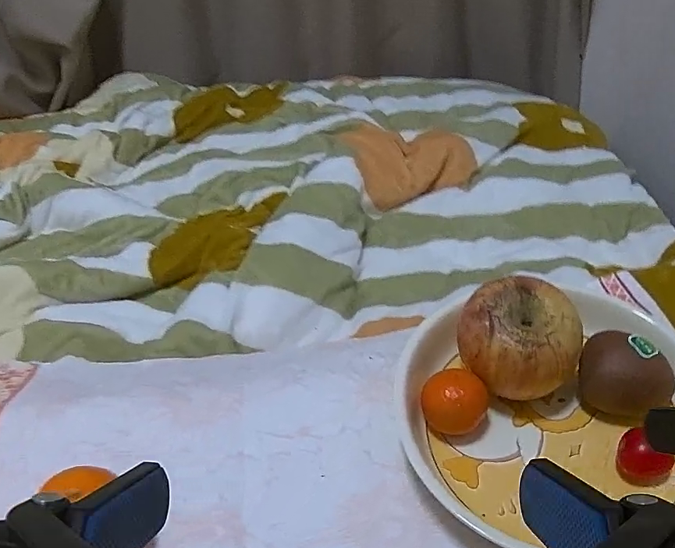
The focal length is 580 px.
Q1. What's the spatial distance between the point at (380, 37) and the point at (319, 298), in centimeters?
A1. Close to 93.1 centimeters.

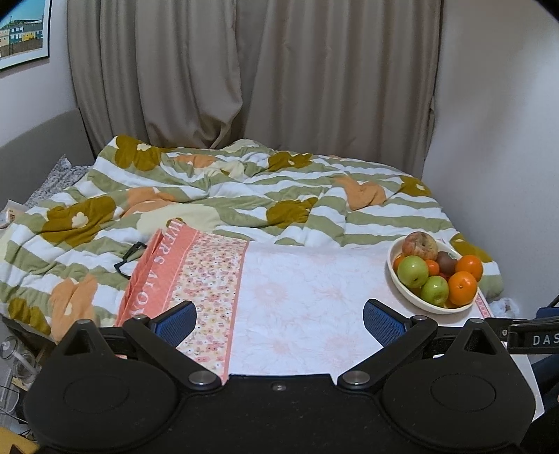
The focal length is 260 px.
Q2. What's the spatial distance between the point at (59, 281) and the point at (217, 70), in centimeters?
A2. Close to 117.6 centimeters.

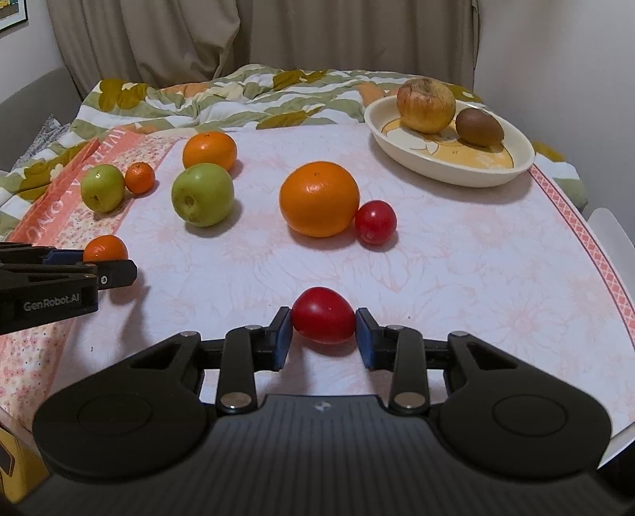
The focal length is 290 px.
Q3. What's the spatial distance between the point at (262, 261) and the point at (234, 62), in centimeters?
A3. Close to 140.4 centimeters.

